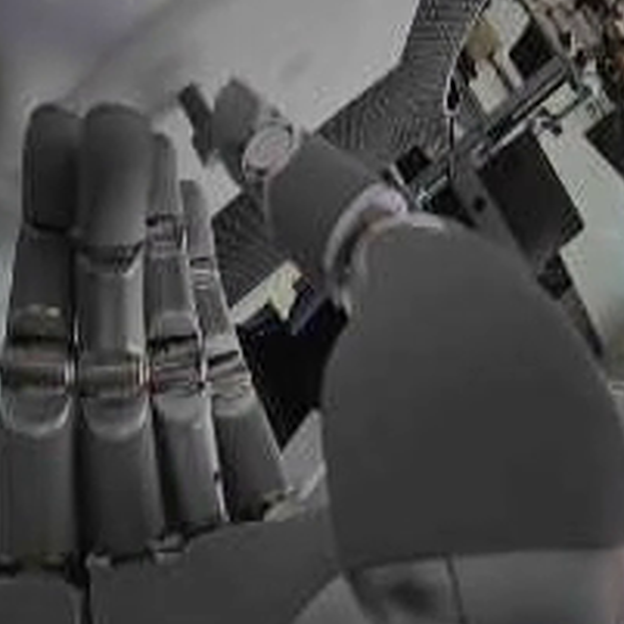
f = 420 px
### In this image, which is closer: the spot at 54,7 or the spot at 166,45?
The spot at 54,7.

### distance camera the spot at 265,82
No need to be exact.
About 15 cm.

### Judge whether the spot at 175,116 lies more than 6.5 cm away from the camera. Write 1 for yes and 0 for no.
1

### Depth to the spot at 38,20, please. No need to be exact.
About 7 cm.

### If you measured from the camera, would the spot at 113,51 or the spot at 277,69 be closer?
The spot at 113,51.

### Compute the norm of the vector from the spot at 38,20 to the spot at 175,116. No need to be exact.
About 6 cm.

